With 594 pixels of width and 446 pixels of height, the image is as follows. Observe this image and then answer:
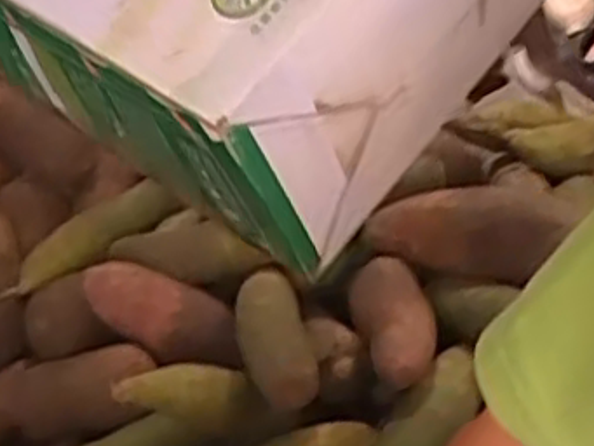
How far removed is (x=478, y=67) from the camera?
53.8cm

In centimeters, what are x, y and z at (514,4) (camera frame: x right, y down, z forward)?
(10.5, -10.6, 52.5)

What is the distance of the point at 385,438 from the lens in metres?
0.771

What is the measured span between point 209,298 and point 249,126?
1.528 ft

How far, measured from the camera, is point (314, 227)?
1.633 feet

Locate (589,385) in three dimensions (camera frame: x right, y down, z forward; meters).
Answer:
(0.093, 0.053, 0.337)

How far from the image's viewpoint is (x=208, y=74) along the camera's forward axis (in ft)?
1.380

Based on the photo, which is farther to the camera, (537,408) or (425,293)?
(425,293)

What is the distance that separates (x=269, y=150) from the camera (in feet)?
1.439

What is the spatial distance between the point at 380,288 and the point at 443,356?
0.252 feet

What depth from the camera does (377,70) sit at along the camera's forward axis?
0.457m

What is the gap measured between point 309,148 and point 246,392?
0.366 metres

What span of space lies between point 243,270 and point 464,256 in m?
0.203

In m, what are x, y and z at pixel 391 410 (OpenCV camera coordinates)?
(0.076, 0.153, 0.834)

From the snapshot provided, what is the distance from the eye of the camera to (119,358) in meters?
0.846

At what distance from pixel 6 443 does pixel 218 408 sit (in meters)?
0.210

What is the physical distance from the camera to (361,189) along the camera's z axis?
510 millimetres

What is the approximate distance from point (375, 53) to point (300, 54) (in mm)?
42

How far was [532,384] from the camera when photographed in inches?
13.99
